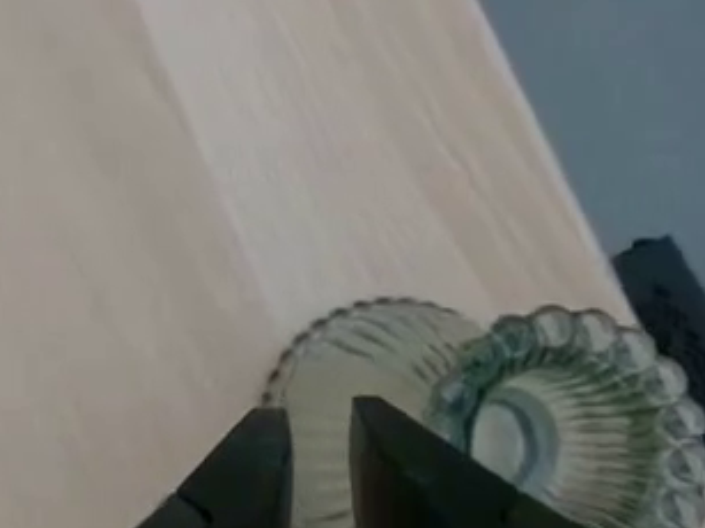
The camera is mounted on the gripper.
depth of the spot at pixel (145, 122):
19.1 centimetres.
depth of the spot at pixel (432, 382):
18.2 centimetres.
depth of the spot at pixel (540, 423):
18.1 centimetres.
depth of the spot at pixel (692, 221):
132.7 centimetres.
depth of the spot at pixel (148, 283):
18.3 centimetres.
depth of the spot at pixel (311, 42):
20.5 centimetres.
